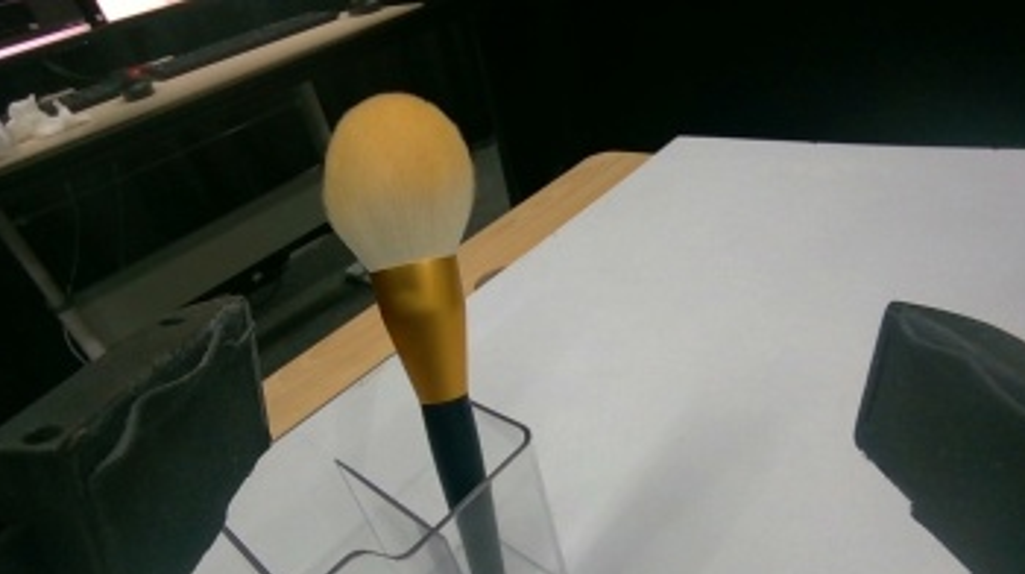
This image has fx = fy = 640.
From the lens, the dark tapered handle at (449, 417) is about 205 millimetres away.
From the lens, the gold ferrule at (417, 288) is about 194 millimetres away.
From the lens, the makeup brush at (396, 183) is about 182 millimetres away.
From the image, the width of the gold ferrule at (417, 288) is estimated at 23 millimetres.
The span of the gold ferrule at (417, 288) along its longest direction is 44 millimetres.
